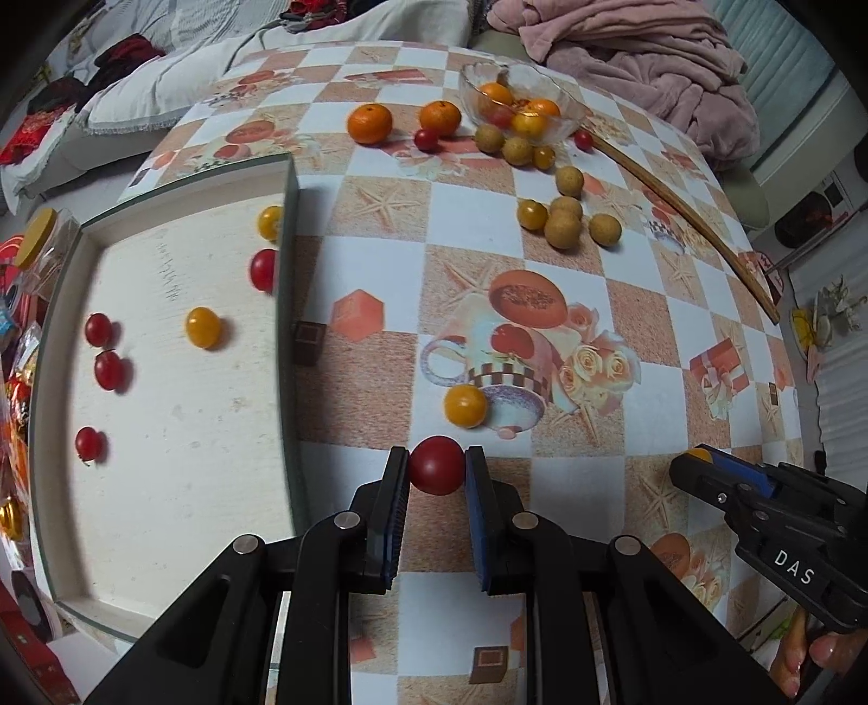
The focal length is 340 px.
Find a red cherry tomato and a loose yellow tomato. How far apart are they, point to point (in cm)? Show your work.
Red cherry tomato: at (437, 465), depth ≈ 11.0 cm
Loose yellow tomato: at (465, 405), depth ≈ 15.9 cm
Gap across the image ≈ 2.0 cm
Depth gap = 15.9 − 11.0 = 4.9 cm
Total distance = √(gap across the image² + depth gap²) = √(2.0² + 4.9²) = 5.3 cm
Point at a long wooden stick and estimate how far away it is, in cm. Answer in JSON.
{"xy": [700, 228], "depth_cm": 26.3}
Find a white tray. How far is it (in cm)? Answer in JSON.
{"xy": [179, 434], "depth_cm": 14.0}
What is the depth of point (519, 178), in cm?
23.8
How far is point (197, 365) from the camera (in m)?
0.153
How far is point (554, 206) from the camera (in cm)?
21.1
